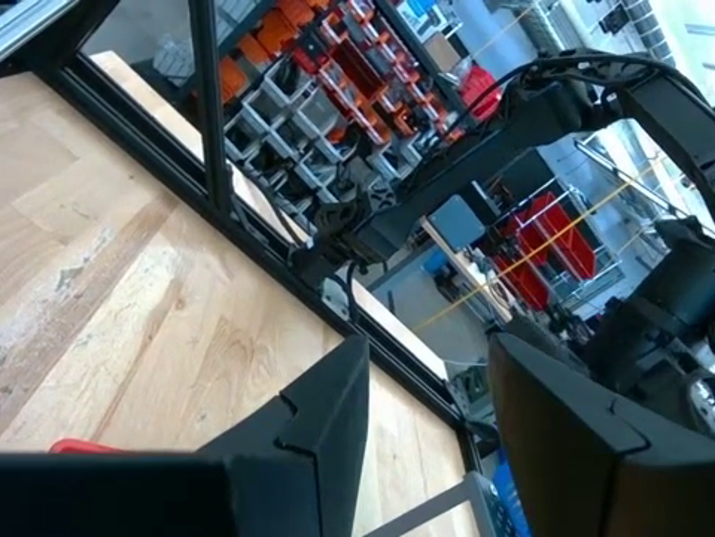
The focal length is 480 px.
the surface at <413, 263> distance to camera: 269.7 cm
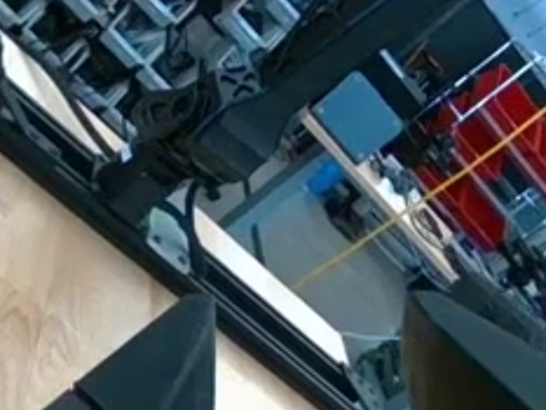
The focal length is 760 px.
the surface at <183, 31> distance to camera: 225.7 cm
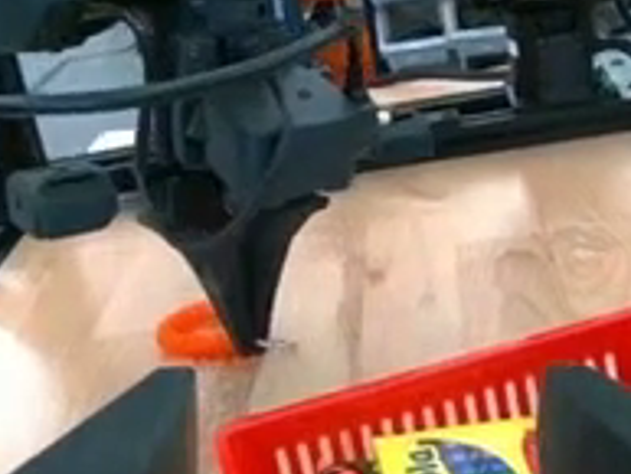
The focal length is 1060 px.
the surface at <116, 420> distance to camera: 8.9 cm
